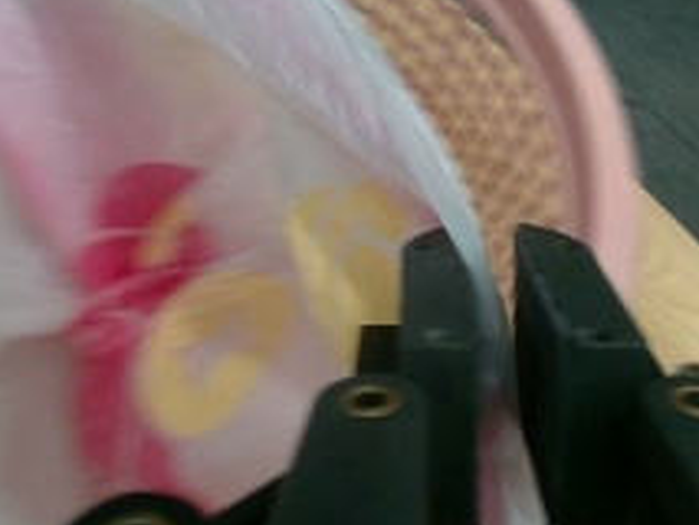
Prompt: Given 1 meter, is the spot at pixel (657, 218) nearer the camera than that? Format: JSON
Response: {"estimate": true}

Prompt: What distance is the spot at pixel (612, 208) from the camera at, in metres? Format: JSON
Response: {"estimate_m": 0.18}

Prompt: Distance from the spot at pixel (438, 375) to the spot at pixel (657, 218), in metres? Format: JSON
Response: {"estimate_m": 0.45}

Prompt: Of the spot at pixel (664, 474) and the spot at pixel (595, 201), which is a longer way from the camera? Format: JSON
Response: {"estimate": "spot at pixel (595, 201)"}

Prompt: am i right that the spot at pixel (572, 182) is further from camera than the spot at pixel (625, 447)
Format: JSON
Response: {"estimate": true}

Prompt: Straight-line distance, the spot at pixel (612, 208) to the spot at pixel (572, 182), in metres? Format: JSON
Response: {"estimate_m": 0.02}

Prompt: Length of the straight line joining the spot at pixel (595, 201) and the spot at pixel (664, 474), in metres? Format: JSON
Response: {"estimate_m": 0.13}

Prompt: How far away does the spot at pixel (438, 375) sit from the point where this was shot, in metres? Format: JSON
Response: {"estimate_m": 0.08}

